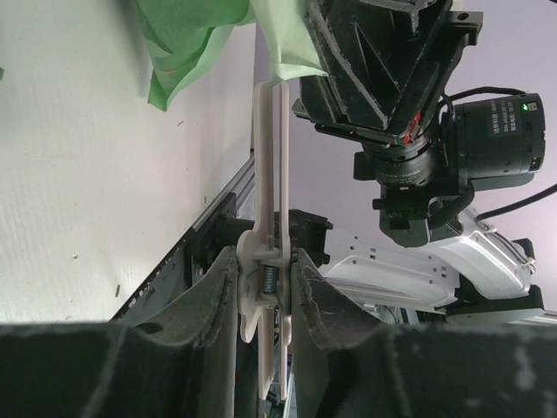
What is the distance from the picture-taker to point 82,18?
0.208 m

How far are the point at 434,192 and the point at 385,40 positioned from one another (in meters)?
0.145

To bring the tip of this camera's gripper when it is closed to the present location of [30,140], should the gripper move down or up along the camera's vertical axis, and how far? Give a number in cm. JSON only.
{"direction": "up", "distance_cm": 5.2}

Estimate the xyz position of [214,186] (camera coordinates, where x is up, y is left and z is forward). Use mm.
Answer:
(31, 89, 514)

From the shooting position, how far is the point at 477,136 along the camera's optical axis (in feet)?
0.834

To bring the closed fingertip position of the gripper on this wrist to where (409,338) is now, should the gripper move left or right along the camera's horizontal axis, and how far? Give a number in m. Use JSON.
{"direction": "right", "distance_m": 0.017}

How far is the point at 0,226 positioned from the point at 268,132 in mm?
135

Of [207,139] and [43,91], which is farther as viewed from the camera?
[207,139]

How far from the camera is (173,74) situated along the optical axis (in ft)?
0.848

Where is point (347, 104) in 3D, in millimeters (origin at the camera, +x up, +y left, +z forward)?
(53, -35, 189)

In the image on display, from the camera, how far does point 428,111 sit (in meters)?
0.210

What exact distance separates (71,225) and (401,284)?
39.5 centimetres

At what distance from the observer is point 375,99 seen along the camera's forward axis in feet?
0.608

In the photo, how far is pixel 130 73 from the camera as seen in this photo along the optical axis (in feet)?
0.870

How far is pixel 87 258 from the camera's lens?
0.242 meters

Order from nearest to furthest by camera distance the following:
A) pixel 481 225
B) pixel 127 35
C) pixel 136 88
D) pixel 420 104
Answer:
pixel 420 104, pixel 127 35, pixel 136 88, pixel 481 225

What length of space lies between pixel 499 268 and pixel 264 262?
0.373 meters

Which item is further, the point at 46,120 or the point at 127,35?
the point at 127,35

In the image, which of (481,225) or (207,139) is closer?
(481,225)

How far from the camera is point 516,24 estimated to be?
0.622m

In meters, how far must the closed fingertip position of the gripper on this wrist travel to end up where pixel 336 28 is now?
0.103

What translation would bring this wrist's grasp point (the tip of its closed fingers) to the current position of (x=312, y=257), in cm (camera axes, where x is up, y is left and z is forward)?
(-4.1, -4.6, 31.3)

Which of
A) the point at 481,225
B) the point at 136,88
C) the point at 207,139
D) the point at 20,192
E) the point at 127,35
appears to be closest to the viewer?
the point at 20,192

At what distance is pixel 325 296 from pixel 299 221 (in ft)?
1.245

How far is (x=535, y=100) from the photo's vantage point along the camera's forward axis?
0.808 ft

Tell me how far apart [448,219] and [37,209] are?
0.976ft

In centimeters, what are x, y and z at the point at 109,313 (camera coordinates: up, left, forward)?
(-7.9, 12.7, 27.7)
